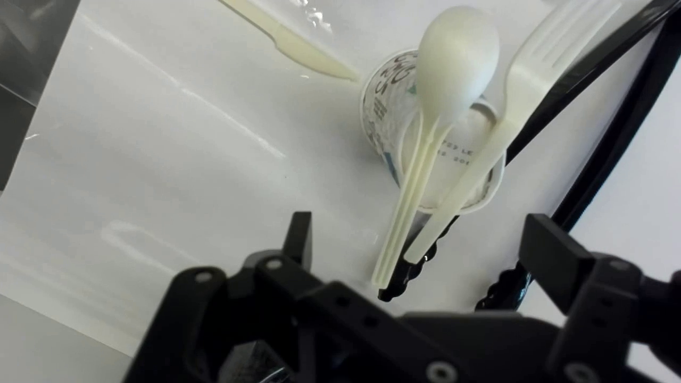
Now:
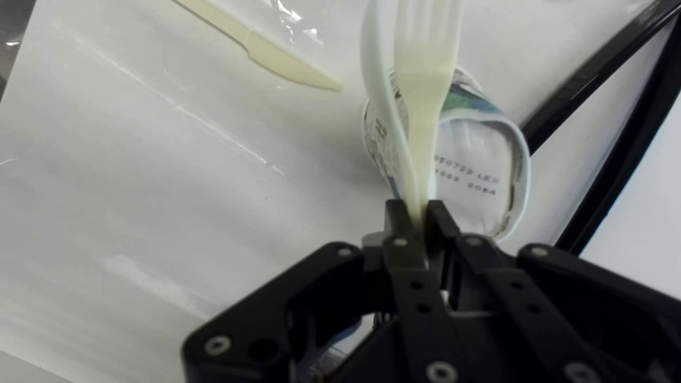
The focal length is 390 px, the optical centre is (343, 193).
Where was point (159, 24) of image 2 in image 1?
[196, 16]
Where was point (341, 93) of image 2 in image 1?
[358, 82]
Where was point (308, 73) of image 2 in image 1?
[329, 64]
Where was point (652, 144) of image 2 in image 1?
[637, 136]
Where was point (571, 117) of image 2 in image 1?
[565, 109]
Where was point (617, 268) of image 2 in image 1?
[602, 248]
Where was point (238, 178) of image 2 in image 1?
[262, 157]
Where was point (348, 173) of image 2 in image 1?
[362, 155]
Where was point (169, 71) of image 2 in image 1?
[204, 58]
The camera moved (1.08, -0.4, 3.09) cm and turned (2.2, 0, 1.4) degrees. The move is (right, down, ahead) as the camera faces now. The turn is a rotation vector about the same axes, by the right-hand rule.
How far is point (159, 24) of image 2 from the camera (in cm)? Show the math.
Same point in image 1: (196, 16)
Lens distortion: small
Without the rotation = (196, 16) rotated by (-2.2, 0, -1.4) degrees = (194, 37)
Parallax in x = 194 - 159 = 35 px
Pixels from centre = 194 - 343 = -149 px
Depth = (focal length * move right - pixels from centre * move ahead) / parallax = (390 * 1.08 - (-149) * 3.09) / 35 = (421.2 - (-460.41)) / 35 = 881.61 / 35 = 25.2 cm
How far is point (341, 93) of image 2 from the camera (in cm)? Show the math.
Same point in image 1: (358, 82)
Lens distortion: small
Without the rotation = (358, 82) rotated by (-2.2, 0, -1.4) degrees = (355, 98)
Parallax in x = 355 - 341 = 14 px
Pixels from centre = 355 - 343 = 12 px
Depth = (focal length * move right - pixels from centre * move ahead) / parallax = (390 * 1.08 - 12 * 3.09) / 14 = (421.2 - 37.08) / 14 = 384.12 / 14 = 27.4 cm
